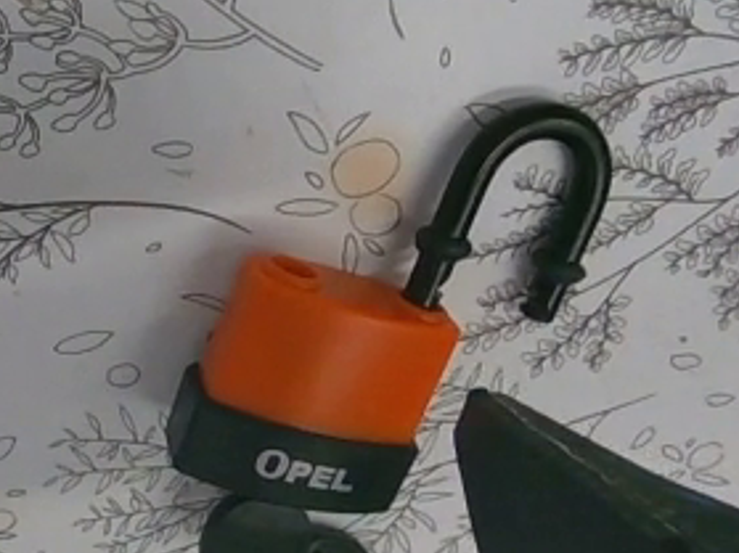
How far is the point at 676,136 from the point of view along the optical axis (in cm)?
20.7

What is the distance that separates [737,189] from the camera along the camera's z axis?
217 mm

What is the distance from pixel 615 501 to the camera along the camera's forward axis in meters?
0.11

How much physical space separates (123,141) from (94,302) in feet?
0.11

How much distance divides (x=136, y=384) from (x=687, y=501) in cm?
12.1

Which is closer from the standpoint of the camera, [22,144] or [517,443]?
[517,443]

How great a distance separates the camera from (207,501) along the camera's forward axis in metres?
0.22

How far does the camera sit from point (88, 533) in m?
0.22

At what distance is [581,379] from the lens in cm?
23.1

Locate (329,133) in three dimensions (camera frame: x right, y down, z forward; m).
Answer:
(-0.007, -0.025, 0.187)

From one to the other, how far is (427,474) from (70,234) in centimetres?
9.8

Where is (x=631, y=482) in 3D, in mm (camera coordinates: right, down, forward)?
(26, 21, 113)

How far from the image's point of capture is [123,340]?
7.75 inches

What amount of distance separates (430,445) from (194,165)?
0.09 metres

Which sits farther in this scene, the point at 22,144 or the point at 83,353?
the point at 83,353

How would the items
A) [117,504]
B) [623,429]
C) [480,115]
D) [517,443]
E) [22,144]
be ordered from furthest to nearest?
[623,429], [117,504], [480,115], [22,144], [517,443]

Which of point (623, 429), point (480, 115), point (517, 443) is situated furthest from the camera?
point (623, 429)

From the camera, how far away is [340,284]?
19.2cm

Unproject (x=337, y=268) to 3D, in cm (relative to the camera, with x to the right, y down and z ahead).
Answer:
(-0.7, -0.2, 20.1)

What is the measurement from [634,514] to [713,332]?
0.456 ft

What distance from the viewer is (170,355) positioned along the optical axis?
20.1cm

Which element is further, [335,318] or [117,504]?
[117,504]

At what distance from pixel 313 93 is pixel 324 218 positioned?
2.4cm
